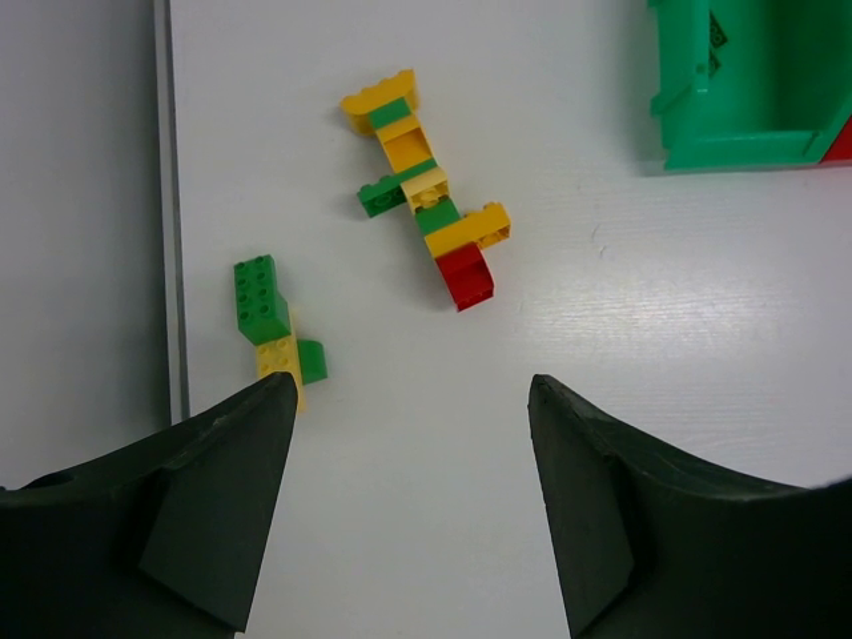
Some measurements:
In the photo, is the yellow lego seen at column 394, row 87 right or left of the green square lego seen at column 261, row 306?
Right.

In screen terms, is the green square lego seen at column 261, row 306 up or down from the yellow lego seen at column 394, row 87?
Down.

